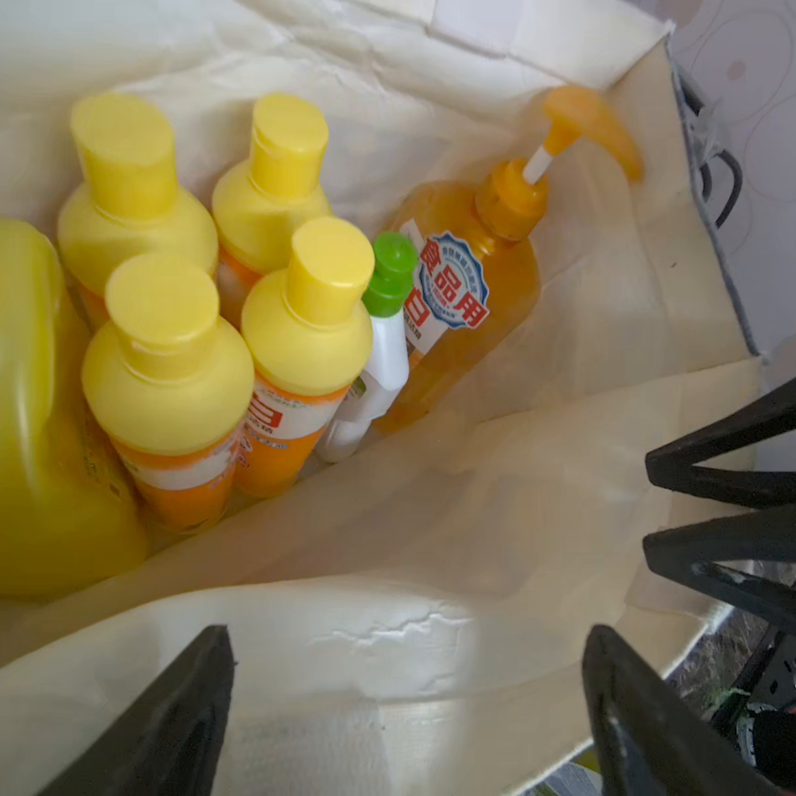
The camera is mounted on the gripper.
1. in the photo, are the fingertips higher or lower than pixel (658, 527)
Lower.
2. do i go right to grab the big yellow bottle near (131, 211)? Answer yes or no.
No.
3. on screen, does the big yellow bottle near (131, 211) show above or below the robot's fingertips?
Above.
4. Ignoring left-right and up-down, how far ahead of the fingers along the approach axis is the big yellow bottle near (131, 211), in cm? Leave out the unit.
9.3
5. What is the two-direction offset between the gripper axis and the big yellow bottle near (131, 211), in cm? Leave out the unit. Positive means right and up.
-9.0, 7.3
